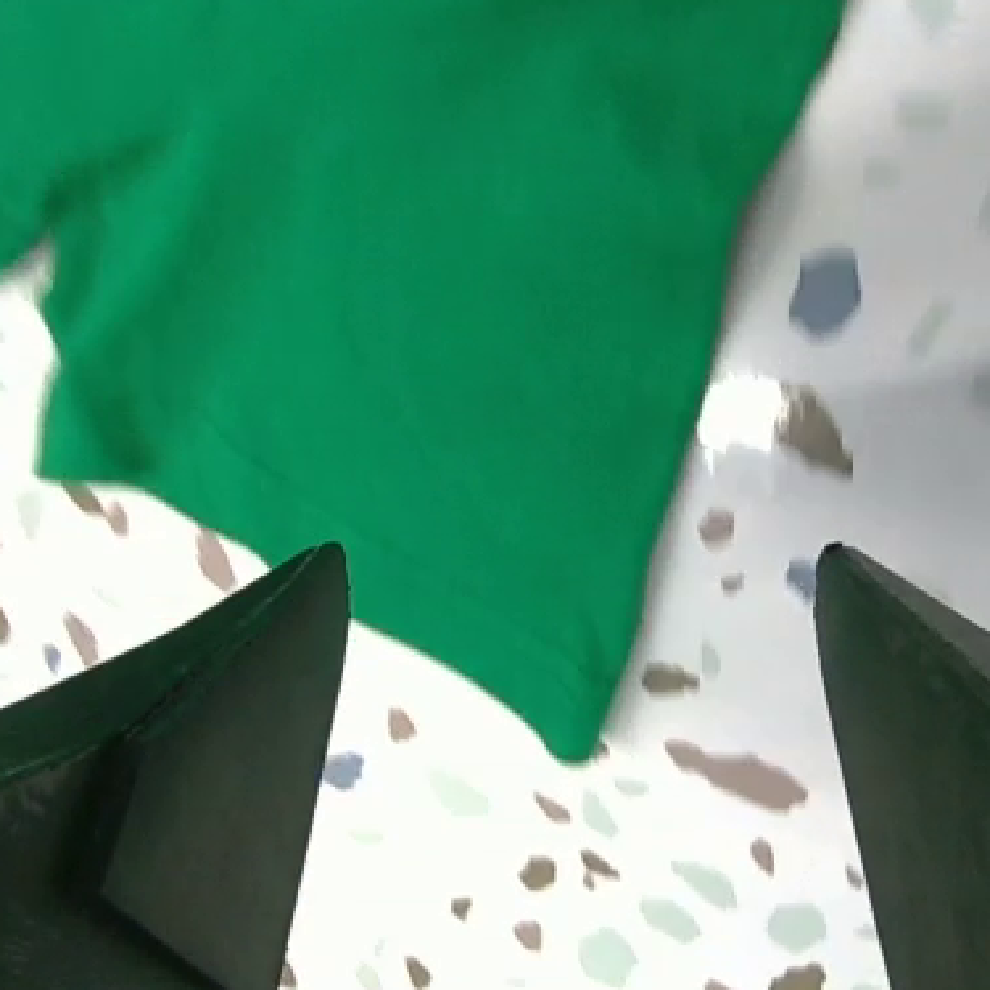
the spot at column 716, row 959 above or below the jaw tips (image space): below
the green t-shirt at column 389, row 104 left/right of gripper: left
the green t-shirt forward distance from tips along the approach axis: 96 millimetres
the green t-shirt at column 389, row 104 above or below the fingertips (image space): above
